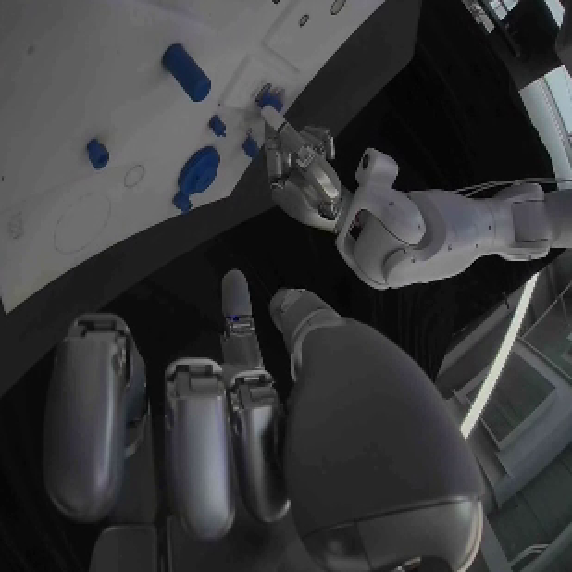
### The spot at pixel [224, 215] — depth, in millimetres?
556

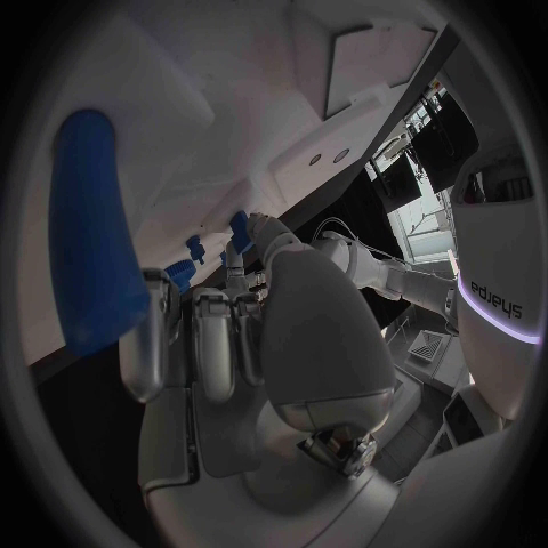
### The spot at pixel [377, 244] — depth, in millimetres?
1208

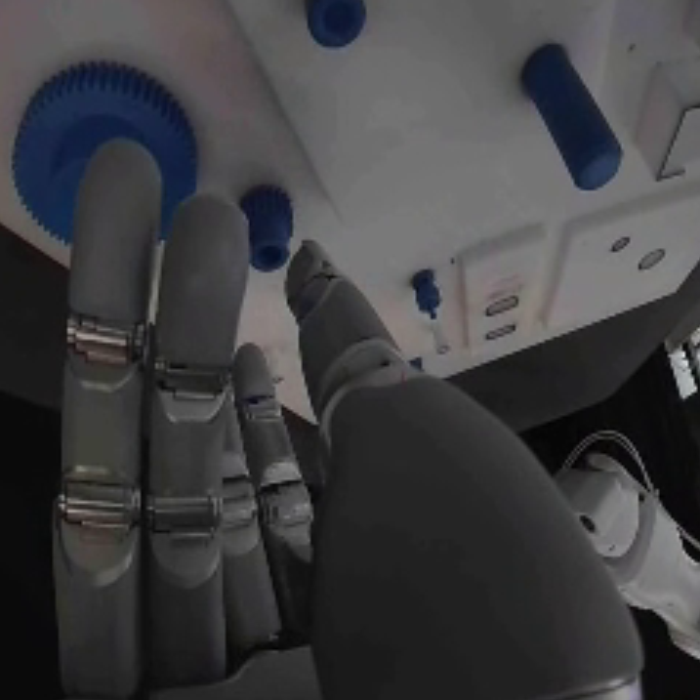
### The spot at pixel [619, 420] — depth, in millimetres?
1295

